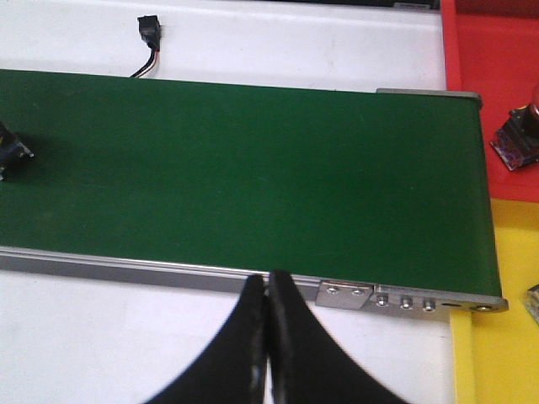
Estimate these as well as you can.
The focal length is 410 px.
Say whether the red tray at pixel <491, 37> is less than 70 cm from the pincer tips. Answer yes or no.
Yes.
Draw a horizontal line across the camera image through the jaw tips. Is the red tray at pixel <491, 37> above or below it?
Above.
